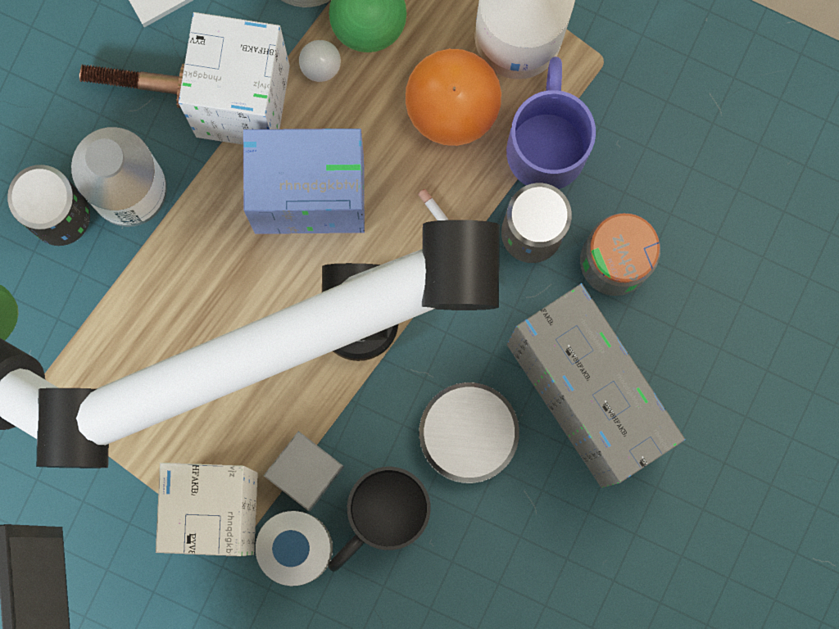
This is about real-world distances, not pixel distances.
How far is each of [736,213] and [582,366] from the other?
0.955 ft

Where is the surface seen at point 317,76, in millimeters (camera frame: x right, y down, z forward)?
(-88, -204, 2320)

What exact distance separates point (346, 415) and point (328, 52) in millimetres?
313

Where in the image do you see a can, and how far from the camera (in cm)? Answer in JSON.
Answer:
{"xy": [469, 432], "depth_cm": 229.1}

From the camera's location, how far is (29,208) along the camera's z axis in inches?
86.80

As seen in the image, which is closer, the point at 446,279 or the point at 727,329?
the point at 446,279

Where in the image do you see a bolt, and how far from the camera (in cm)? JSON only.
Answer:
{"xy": [133, 79], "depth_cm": 232.5}

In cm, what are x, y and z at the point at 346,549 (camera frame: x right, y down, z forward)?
(-6.1, 19.6, 224.8)

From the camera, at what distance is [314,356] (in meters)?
1.898

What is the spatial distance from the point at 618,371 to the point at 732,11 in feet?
1.322

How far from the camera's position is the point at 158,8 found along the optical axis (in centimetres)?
233.9

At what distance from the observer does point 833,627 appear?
2.313 meters

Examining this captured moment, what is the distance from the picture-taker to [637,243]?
7.315 ft

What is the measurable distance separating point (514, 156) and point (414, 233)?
125 mm

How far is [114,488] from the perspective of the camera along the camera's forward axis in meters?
2.320

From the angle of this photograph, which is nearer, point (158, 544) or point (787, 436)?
point (158, 544)

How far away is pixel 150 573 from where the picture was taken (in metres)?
2.314

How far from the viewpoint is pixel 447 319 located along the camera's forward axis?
7.657 feet
